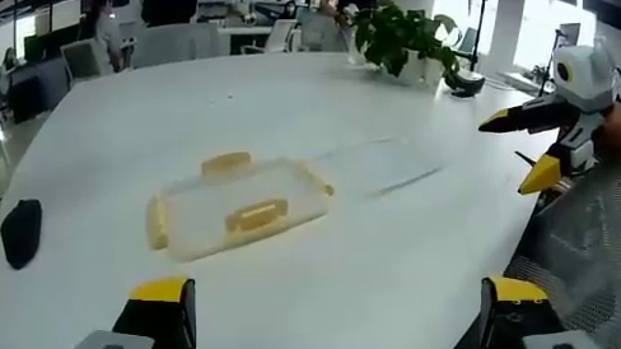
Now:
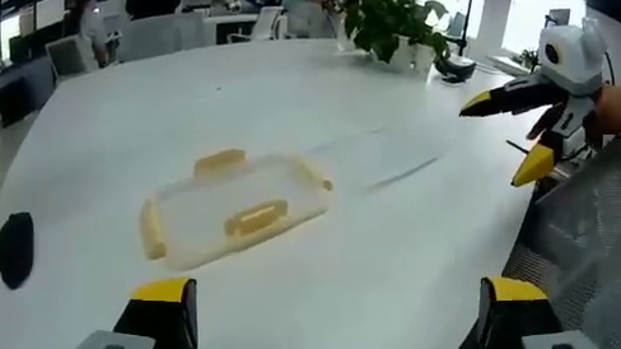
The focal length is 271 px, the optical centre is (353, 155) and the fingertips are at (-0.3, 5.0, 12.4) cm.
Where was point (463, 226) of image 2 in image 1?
[464, 232]
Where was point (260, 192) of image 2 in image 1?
[262, 192]
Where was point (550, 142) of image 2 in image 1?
[557, 152]
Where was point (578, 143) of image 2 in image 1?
[587, 157]
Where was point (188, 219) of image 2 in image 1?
[192, 215]
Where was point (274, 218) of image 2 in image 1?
[274, 217]
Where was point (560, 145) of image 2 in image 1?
[568, 157]
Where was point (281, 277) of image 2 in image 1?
[278, 272]
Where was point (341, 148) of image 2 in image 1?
[346, 156]
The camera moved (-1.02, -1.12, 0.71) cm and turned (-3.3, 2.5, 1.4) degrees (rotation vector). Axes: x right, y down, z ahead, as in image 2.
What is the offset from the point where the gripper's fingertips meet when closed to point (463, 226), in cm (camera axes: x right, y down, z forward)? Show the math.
In image 1: (464, 232)
Lens distortion: too large to triangulate
Estimated depth ≈ 27.3 cm
Right of the camera ≈ 12.1 cm
Down from the camera ≈ 7.7 cm
From the fingertips = (right, down, depth) - fingertips = (12.1, 7.7, 27.3) - (-0.3, 5.0, 12.4) = (12.4, 2.7, 14.9) cm
Between the fingers? no
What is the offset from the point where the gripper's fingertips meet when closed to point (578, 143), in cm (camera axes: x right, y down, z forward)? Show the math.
In image 1: (587, 157)
Lens distortion: too large to triangulate
Estimated depth ≈ 21.6 cm
Right of the camera ≈ 24.2 cm
Down from the camera ≈ -1.3 cm
From the fingertips = (right, down, depth) - fingertips = (24.2, -1.3, 21.6) - (-0.3, 5.0, 12.4) = (24.5, -6.3, 9.2) cm
Between the fingers? no
